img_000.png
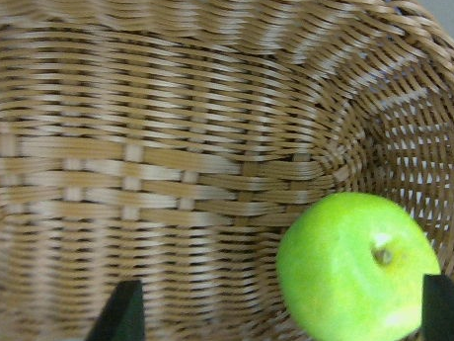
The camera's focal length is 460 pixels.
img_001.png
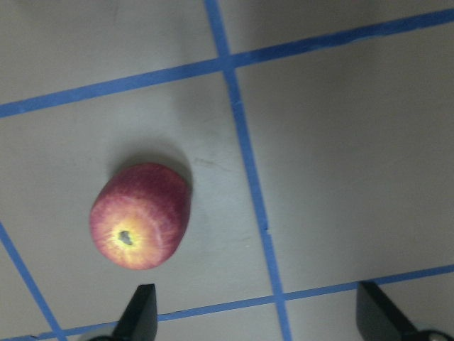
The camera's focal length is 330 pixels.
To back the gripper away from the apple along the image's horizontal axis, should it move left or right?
right
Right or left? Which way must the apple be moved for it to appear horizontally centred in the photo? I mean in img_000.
left
